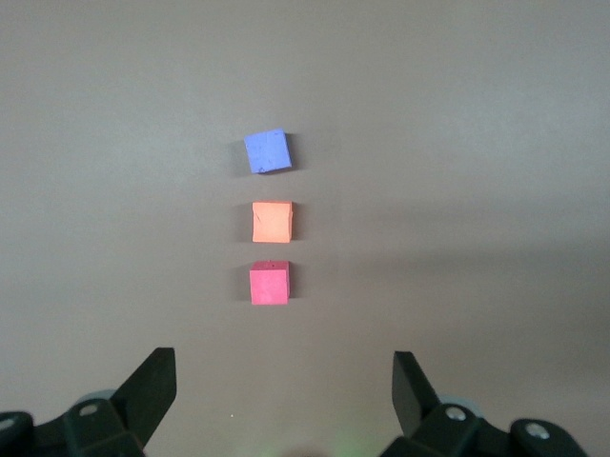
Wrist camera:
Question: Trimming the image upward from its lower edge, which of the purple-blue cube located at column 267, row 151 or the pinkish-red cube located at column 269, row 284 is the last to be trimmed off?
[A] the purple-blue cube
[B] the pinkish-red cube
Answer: A

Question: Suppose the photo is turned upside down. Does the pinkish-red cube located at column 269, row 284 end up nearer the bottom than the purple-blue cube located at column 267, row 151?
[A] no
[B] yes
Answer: A

